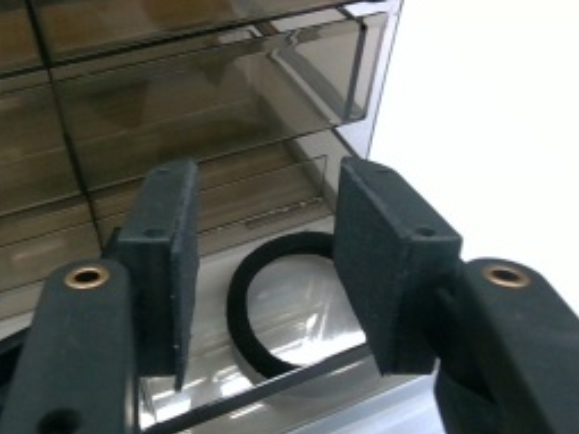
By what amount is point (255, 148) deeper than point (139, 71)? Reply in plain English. About 3.2cm.
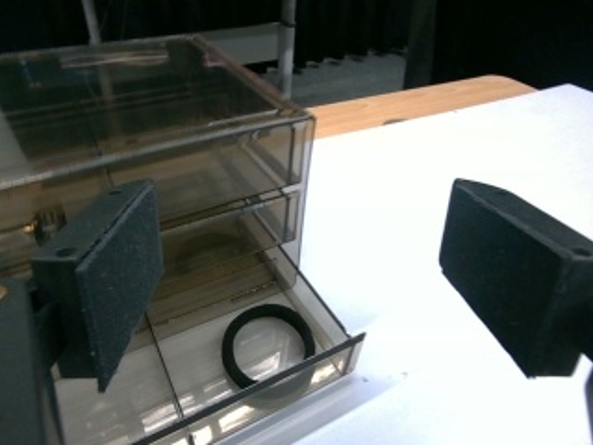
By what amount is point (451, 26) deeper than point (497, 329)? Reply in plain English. About 114.7cm.
